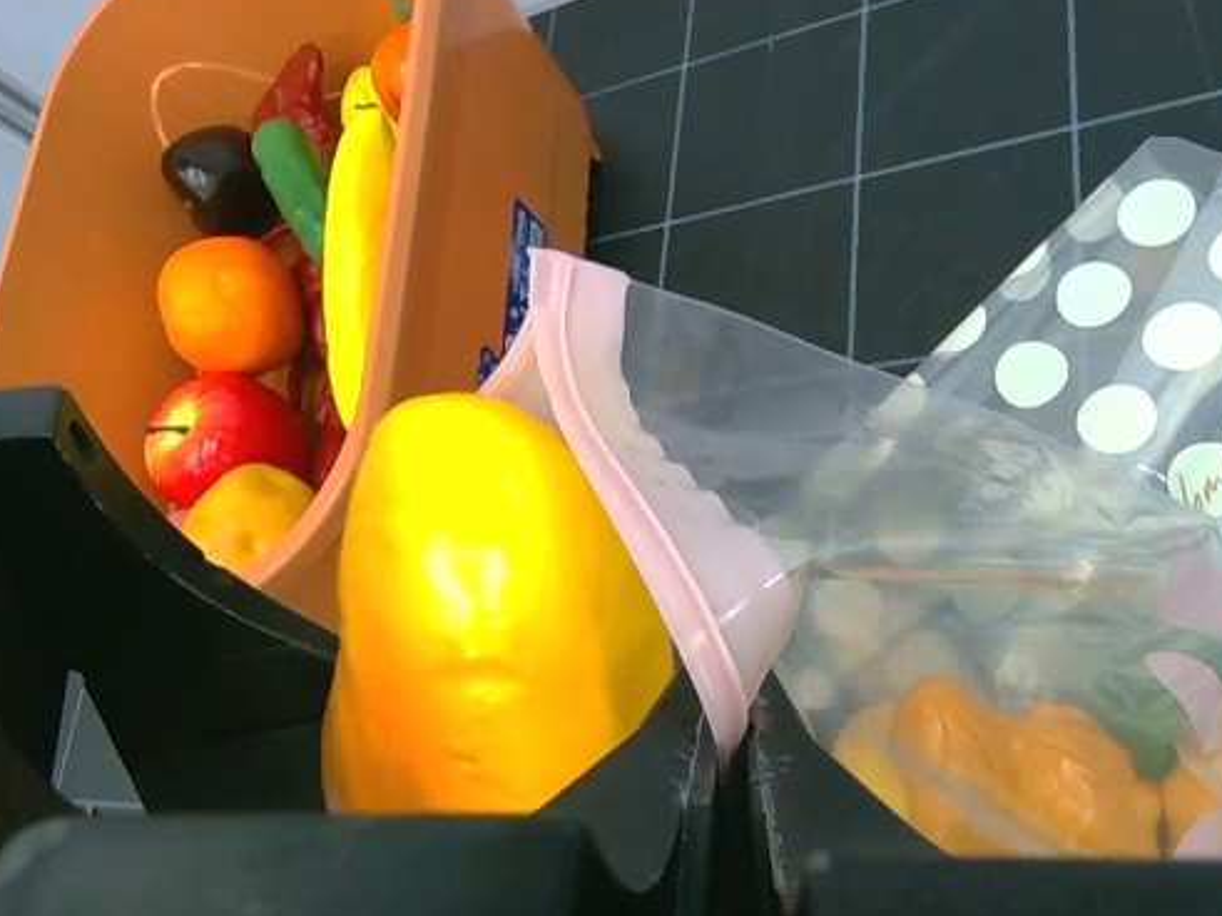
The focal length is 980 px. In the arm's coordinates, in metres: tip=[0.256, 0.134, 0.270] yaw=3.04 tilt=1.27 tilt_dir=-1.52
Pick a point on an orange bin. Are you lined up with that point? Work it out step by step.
Orange bin: at (494, 135)
Spot straight below the gripper: (943, 789)
Gap right in the picture ≈ -0.186 m
Gap up in the picture ≈ 0.300 m
Picture right, in the arm's axes = (cos(yaw), sin(yaw)) = (cos(3.04), sin(3.04)) = (-0.995, 0.101)
Picture up, in the arm's axes = (-sin(yaw), cos(yaw)) = (-0.101, -0.995)
Move = gap right × picture right + gap up × picture up = -0.186 × (-0.995, 0.101) + 0.300 × (-0.101, -0.995) = (0.155, -0.317) m
Target = tip + move = (0.256, 0.134) + (0.155, -0.317) = (0.411, -0.183) m
Length of the move = √(0.155² + (-0.317)²) = 0.353 m
Lined up (within 0.02 m)? 0.353 ≥ 0.02, so no
